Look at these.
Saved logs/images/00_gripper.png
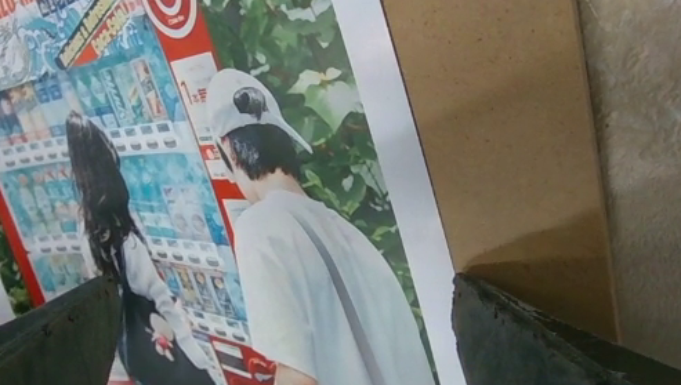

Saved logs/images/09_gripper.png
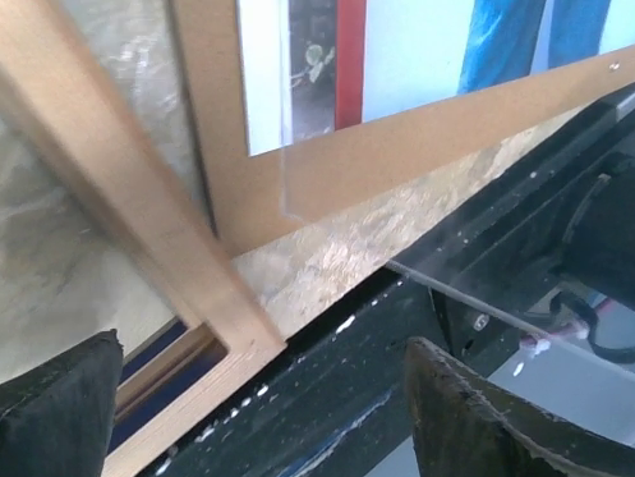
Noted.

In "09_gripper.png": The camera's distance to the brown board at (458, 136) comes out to 20 cm.
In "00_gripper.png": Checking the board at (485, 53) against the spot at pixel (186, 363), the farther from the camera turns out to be the spot at pixel (186, 363).
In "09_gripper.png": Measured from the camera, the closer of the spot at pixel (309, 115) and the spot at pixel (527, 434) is the spot at pixel (527, 434).
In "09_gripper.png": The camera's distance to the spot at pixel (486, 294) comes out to 27 cm.
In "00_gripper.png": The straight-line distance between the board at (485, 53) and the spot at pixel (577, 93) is 2 cm.
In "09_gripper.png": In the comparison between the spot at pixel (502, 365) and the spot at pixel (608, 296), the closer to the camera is the spot at pixel (608, 296).
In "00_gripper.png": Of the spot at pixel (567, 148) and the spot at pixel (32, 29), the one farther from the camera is the spot at pixel (32, 29).
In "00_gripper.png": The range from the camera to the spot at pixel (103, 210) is 27 cm.
